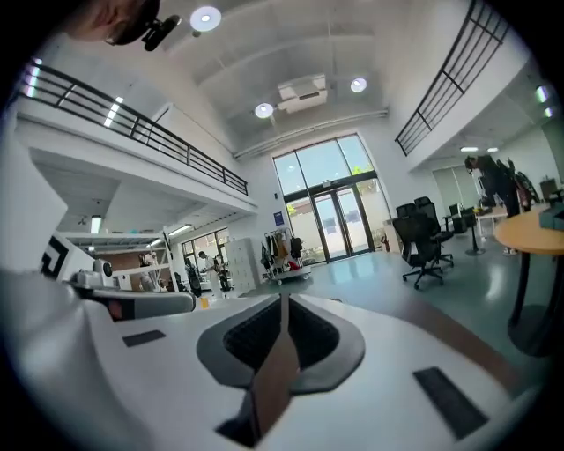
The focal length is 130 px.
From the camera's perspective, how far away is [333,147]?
4681 millimetres

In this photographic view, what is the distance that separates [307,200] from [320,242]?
1.60 meters

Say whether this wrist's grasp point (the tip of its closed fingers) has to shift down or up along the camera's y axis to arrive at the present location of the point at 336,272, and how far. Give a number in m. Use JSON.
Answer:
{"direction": "down", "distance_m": 1.132}

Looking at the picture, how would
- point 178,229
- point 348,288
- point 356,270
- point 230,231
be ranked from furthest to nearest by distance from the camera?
point 230,231 → point 178,229 → point 356,270 → point 348,288

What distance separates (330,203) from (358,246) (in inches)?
71.47

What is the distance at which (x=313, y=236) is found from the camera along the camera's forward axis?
15.446ft

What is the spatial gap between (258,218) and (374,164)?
4782 millimetres

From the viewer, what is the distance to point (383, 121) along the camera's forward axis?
151.20 inches

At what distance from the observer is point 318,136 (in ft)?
14.78

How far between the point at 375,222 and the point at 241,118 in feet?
20.64

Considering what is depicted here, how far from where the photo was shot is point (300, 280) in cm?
350.5

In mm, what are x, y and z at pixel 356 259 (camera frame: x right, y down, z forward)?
(2333, 1013, 3982)

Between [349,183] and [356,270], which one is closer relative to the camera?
[356,270]

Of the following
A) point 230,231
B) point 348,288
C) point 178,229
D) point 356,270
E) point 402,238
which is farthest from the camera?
point 230,231

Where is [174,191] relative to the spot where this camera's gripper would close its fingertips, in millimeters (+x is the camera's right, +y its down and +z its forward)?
(-1950, -709, 1833)

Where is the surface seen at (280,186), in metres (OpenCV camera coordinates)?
(-0.155, -1.603, 4.942)

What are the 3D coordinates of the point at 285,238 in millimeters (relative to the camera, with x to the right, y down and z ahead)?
(41, 334, 4426)

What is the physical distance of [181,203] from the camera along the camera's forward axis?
2907 millimetres

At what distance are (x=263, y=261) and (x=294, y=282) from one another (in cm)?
137.2

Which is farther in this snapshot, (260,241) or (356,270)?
(260,241)

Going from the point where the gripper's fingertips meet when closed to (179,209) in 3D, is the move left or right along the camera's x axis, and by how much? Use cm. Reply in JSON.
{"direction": "left", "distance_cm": 292.2}

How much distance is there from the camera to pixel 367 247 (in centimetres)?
427.0

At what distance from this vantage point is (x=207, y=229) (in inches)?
209.83

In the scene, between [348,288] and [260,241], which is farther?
[260,241]

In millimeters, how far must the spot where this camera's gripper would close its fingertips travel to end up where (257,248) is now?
4835

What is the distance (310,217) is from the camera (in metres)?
4.76

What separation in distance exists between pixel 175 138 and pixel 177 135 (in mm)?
411
